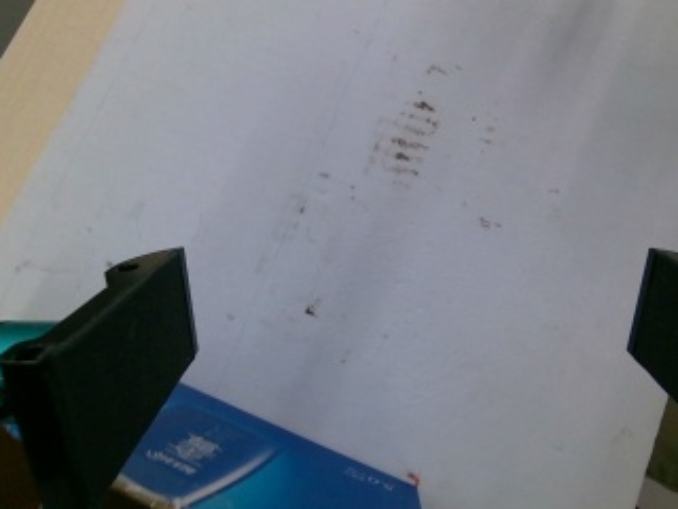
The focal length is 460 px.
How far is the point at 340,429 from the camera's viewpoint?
319mm

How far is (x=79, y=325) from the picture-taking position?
68 mm

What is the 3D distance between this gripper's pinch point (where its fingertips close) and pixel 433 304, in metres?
0.224

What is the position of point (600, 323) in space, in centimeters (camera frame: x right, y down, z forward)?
(18.9, 5.0, 31.8)

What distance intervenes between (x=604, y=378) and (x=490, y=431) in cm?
9.0

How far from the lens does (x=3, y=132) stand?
0.390m

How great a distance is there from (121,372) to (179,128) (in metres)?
0.328

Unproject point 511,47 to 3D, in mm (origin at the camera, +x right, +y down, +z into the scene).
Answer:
(139, -166, 360)

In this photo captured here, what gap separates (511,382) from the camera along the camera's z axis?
0.316 m

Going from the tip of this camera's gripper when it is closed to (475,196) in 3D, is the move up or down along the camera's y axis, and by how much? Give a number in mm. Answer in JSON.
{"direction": "up", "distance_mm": 51}

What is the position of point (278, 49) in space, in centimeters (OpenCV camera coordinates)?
(-4.8, -16.5, 37.4)

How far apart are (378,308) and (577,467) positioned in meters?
0.175

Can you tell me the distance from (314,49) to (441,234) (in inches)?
7.12

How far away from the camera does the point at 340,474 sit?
274 mm

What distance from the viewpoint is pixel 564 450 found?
305mm

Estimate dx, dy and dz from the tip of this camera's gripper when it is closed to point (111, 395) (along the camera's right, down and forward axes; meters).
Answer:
(-0.052, 0.014, -0.041)

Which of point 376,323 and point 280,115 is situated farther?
point 280,115

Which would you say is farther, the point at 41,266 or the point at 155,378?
the point at 41,266

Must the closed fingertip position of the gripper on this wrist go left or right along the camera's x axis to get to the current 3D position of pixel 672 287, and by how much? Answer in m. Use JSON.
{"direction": "right", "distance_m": 0.046}

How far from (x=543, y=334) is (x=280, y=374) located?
0.190 meters

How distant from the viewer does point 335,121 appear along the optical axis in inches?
14.14

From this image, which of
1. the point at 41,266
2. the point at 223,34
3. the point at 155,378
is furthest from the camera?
the point at 223,34

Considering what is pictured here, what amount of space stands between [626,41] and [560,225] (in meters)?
0.167

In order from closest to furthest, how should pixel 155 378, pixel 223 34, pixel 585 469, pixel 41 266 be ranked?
pixel 155 378, pixel 585 469, pixel 41 266, pixel 223 34

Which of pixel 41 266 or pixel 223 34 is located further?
pixel 223 34

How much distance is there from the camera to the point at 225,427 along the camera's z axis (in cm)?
27.9

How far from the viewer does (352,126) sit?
0.358 m
